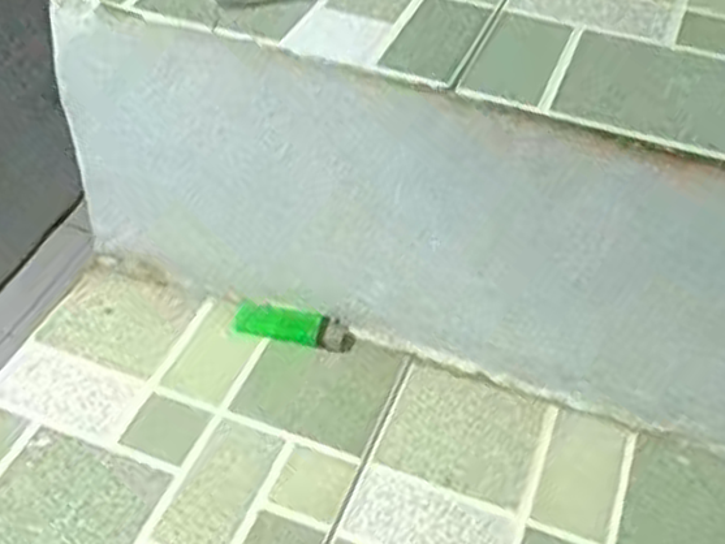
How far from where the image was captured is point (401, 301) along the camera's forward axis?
0.632 metres

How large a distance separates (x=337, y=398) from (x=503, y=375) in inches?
4.59

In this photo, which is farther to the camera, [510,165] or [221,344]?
[221,344]

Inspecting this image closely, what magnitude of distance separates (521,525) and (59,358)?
32.5 cm

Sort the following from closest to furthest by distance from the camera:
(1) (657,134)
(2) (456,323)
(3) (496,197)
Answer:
(1) (657,134)
(3) (496,197)
(2) (456,323)

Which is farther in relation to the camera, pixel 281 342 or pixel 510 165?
pixel 281 342

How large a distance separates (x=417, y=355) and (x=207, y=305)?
15.5 cm

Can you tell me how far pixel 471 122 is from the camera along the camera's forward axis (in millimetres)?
498

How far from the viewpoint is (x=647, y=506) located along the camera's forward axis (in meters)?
0.566

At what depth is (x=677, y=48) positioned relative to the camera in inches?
21.04

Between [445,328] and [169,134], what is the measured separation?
0.743 ft

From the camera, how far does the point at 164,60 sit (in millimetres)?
548

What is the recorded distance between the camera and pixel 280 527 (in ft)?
1.780

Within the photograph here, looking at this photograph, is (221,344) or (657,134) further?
(221,344)

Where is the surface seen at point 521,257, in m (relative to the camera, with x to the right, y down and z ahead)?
(0.097, -0.009, 0.568)

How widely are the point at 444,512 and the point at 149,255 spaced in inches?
11.34

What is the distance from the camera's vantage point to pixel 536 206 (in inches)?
20.93

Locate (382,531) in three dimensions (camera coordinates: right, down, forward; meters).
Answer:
(0.011, 0.153, 0.544)

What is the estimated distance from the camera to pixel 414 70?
19.71 inches

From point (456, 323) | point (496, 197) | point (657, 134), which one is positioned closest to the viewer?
point (657, 134)

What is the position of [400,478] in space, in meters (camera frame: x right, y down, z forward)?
(0.023, 0.127, 0.572)

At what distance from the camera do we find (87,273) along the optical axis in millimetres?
685

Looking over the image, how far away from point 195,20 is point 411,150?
0.147 m
